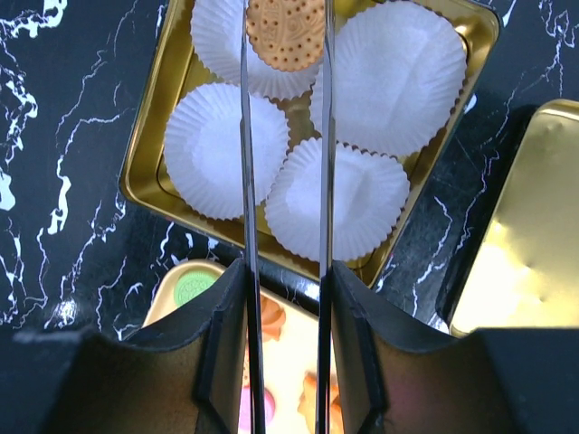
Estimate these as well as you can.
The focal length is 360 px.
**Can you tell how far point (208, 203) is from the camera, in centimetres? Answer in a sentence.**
Point (208, 203) has a depth from the camera of 23.7 centimetres.

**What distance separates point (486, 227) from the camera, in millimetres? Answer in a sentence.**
In camera coordinates, point (486, 227) has a depth of 233 millimetres.

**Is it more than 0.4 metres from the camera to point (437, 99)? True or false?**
false

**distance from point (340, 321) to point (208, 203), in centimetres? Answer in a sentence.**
The distance from point (340, 321) to point (208, 203) is 15.1 centimetres.

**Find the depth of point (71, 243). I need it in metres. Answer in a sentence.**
The estimated depth of point (71, 243) from the camera is 0.291 metres.

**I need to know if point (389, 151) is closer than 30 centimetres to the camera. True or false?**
true

